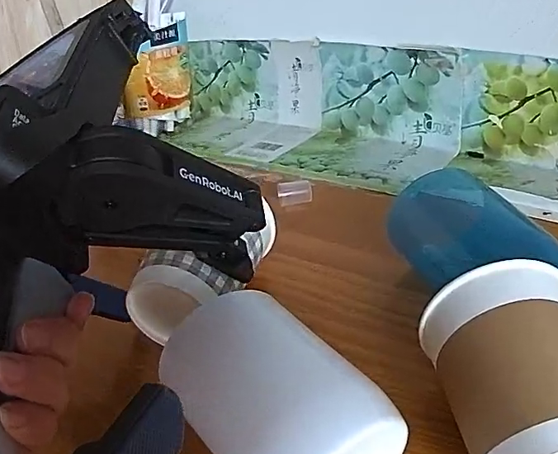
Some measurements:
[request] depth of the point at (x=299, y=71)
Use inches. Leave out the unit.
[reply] 20.9
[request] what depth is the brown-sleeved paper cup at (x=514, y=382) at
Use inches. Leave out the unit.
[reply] 6.1
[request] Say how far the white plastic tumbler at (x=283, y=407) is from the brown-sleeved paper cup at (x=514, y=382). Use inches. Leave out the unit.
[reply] 3.1
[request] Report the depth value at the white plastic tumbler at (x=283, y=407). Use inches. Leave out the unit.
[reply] 6.5
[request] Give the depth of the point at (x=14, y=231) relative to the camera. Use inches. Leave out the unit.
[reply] 5.2
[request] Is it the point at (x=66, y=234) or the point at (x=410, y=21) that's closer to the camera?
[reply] point at (x=66, y=234)
